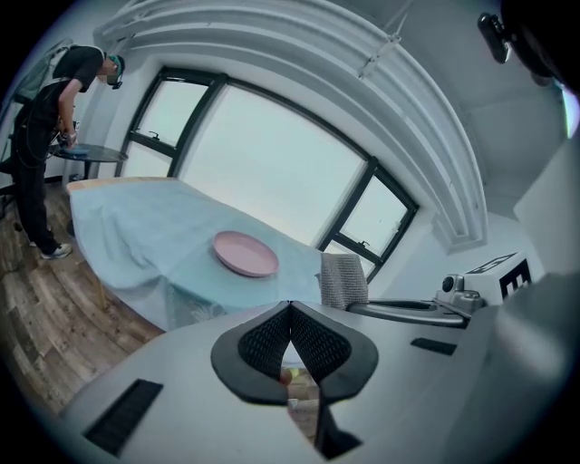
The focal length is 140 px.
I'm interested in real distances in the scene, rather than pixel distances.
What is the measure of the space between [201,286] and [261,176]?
45.24 inches

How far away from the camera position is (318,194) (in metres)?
1.308

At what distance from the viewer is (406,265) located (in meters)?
1.257

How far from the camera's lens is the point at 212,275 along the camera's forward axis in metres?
0.321

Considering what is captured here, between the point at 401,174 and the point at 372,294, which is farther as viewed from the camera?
the point at 372,294

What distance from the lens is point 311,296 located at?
18.21 inches

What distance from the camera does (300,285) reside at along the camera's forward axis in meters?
0.496

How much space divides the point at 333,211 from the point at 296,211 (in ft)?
1.241

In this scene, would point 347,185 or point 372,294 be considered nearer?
point 347,185

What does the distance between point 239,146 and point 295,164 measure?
556 millimetres

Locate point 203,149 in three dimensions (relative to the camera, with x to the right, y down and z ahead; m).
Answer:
(-0.838, -0.817, 1.074)

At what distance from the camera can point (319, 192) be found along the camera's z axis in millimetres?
1304

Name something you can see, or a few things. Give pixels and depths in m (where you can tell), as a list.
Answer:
- plate (245,253): 0.497 m
- cloth (343,279): 0.121 m
- person (43,136)

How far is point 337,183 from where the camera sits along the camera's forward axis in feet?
4.236

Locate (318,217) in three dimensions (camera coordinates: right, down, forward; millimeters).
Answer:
(292, -158, 1382)

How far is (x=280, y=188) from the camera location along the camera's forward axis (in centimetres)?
126.2

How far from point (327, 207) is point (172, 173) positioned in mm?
1583

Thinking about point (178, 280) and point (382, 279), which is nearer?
point (178, 280)
